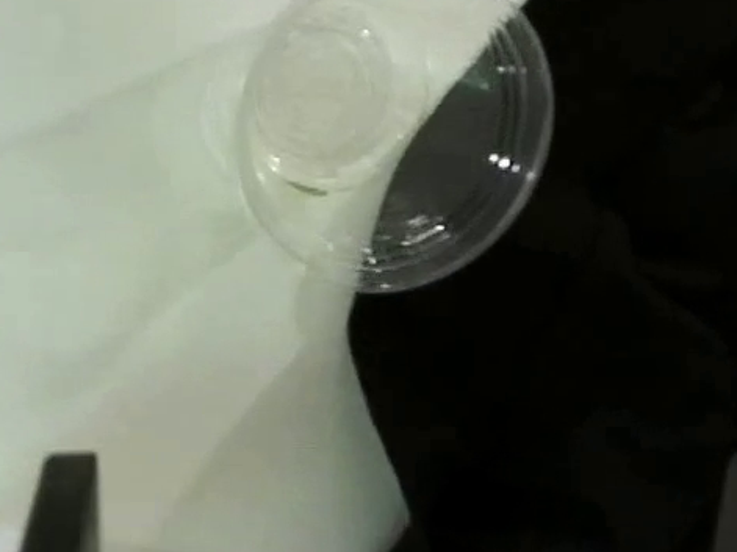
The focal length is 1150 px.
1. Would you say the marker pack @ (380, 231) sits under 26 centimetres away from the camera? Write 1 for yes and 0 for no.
Not in frame
2. the depth at the black cloth @ (664, 347)? Use cm. Digits only.
42.3
